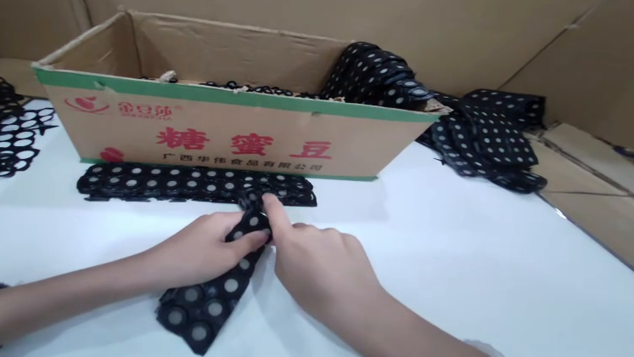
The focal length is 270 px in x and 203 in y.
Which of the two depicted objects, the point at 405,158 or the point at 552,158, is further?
the point at 552,158

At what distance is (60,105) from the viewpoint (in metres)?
0.196

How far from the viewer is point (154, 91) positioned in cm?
20.3

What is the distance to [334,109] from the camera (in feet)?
0.873

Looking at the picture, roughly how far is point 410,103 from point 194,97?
0.253m

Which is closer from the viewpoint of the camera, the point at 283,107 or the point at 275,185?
the point at 283,107

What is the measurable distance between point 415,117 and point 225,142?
0.208 m

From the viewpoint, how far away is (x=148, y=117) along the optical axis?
0.752 ft

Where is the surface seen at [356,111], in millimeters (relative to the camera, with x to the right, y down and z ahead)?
(40, -88, 275)

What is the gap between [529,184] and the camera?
0.506 metres

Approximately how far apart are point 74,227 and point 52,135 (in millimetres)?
198

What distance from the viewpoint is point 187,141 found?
275 millimetres

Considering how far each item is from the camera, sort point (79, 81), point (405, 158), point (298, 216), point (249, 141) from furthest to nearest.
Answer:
1. point (405, 158)
2. point (298, 216)
3. point (249, 141)
4. point (79, 81)

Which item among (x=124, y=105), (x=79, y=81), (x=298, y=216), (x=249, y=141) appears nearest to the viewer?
(x=79, y=81)

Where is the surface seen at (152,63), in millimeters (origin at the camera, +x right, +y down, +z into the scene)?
(-302, -278, 405)

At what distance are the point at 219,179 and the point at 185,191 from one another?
44 mm

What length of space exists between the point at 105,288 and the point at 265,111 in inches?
8.65

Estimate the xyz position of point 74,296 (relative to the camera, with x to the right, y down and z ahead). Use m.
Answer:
(-0.158, 0.104, 0.169)

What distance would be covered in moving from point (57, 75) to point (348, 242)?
310mm

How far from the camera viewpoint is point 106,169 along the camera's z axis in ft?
0.908

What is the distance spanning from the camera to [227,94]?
0.221m

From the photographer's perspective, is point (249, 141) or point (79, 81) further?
point (249, 141)

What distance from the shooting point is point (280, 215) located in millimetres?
258
